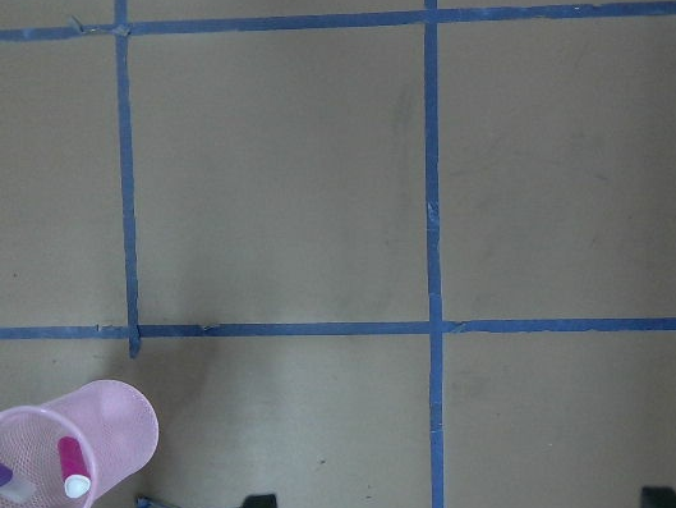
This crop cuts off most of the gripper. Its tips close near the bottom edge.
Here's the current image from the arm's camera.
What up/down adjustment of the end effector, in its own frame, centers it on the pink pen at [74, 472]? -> Down: 9.3 centimetres.
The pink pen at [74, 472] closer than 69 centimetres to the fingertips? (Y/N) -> Y.
